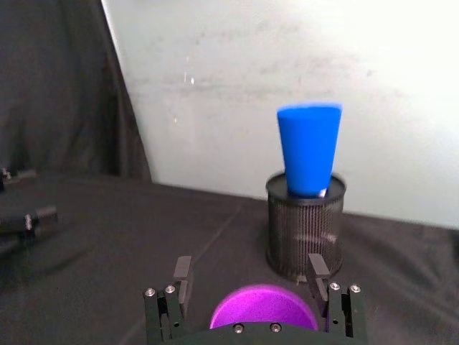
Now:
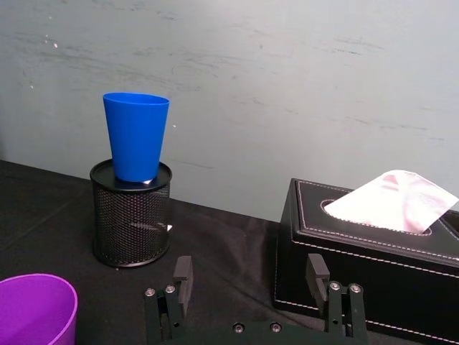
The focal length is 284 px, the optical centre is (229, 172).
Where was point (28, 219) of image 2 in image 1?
[204, 234]
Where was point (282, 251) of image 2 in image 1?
out of view
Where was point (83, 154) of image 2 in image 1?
[220, 172]
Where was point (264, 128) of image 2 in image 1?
[412, 122]
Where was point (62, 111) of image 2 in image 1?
[200, 137]
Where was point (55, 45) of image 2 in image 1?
[192, 81]
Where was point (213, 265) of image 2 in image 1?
[400, 280]
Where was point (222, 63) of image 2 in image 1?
[354, 61]
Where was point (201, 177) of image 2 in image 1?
hidden
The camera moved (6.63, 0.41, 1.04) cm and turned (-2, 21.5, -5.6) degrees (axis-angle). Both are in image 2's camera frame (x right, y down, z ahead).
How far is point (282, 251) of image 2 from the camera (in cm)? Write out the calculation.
Same point in image 1: out of view, so can't triangulate
Estimated depth ≈ 30.8 cm
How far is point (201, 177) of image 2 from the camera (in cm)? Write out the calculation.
Same point in image 1: hidden, so can't triangulate
Estimated depth ≈ 74.0 cm
